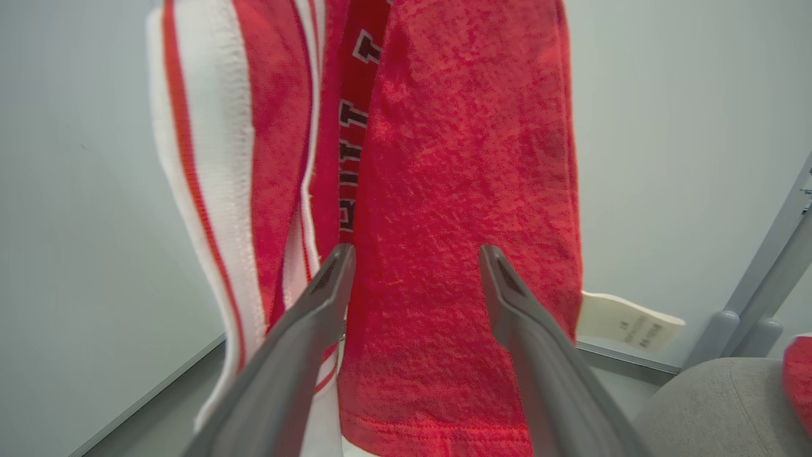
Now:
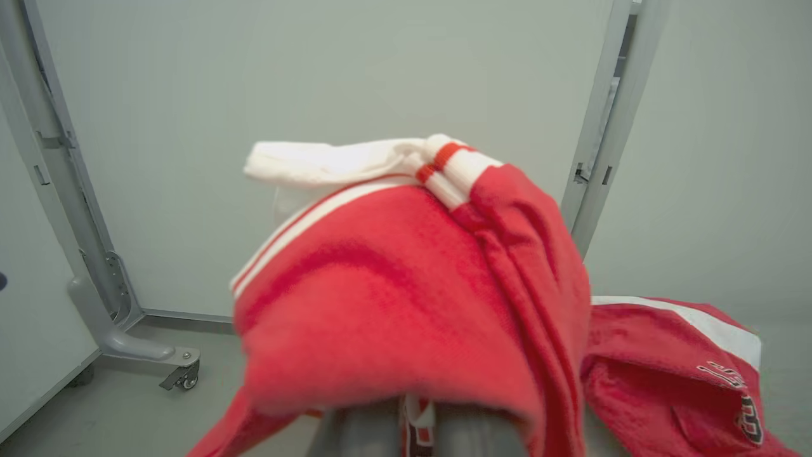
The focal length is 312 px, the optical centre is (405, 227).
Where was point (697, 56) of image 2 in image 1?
out of view
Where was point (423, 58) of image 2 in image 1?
[622, 36]
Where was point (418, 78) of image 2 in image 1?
[612, 58]
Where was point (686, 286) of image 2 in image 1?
out of view
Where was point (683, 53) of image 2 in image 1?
out of view
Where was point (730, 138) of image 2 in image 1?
out of view
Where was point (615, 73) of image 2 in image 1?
out of view
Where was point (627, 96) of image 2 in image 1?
out of view
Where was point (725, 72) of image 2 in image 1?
out of view
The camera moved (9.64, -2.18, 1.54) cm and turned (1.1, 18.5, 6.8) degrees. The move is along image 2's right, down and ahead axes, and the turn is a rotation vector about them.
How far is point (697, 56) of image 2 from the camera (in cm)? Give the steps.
Match in image 1: out of view, so can't triangulate
Estimated depth: about 48.1 cm
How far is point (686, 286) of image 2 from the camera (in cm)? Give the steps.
Match in image 1: out of view, so can't triangulate
Estimated depth: about 64.9 cm
